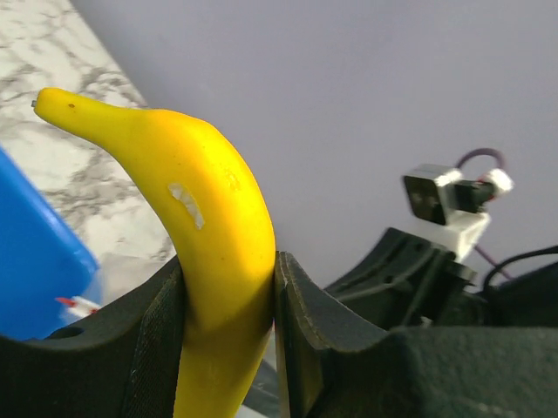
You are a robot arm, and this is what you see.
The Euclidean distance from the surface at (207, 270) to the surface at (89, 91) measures 56.1 centimeters.
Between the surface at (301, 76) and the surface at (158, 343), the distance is 60.5 centimeters.
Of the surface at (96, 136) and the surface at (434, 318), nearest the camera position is the surface at (96, 136).
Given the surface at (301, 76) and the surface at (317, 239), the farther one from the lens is the surface at (317, 239).
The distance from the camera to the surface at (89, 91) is 56.1 centimeters.
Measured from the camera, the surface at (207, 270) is 11.4 centimeters away.
